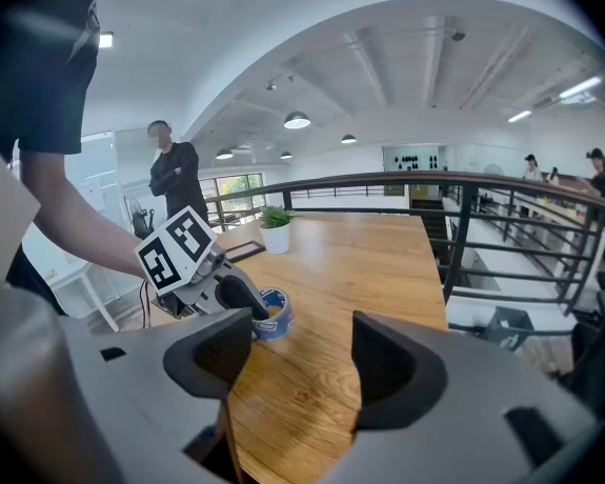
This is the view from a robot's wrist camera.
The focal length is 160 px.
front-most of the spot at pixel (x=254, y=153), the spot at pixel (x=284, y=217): spot at pixel (x=284, y=217)
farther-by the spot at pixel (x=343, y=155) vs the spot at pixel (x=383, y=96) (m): 2.15
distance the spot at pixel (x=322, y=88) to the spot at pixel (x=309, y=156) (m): 2.85
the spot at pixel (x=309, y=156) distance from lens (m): 5.83
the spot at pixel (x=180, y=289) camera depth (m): 0.16
